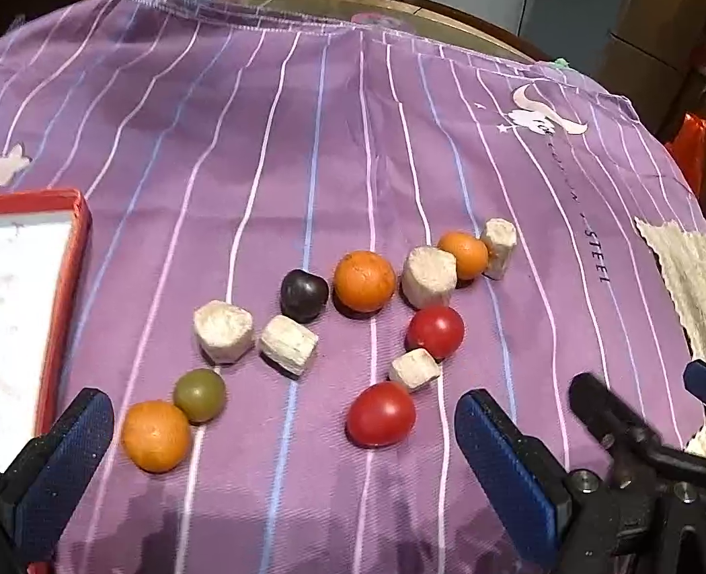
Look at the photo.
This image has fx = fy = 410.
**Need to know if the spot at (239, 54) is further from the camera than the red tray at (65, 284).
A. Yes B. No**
A

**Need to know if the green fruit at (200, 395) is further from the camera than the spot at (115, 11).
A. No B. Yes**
A

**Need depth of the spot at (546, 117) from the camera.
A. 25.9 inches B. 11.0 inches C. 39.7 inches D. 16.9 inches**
D

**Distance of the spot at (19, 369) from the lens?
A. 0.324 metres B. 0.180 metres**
B

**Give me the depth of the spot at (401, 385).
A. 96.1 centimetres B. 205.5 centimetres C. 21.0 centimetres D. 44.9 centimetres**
C

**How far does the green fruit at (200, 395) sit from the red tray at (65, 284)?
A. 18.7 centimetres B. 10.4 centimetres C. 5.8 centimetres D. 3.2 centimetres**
B

